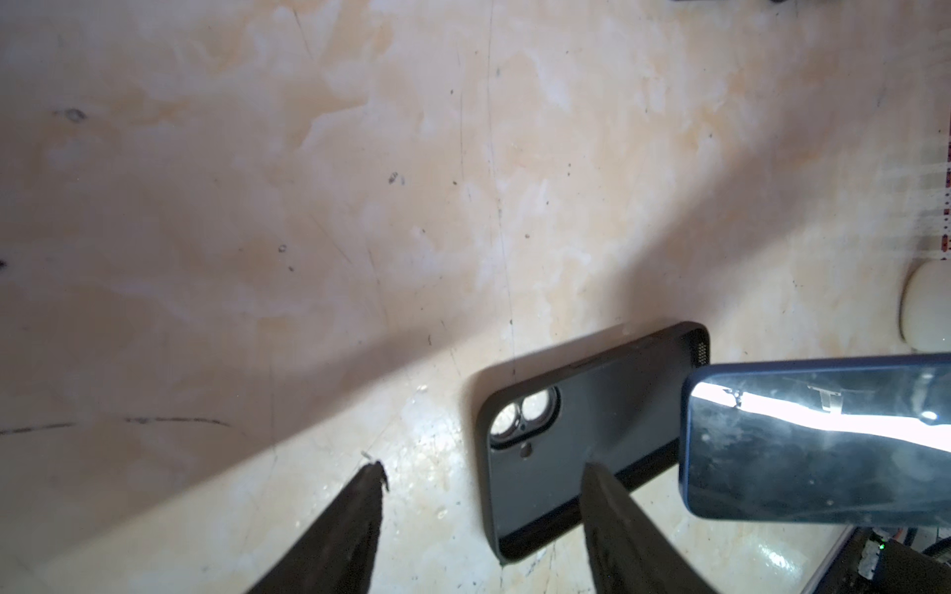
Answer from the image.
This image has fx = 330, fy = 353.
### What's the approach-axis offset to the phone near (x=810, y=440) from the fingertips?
31 mm

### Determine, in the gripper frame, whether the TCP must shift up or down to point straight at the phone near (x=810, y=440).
down

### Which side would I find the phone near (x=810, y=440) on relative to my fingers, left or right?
right

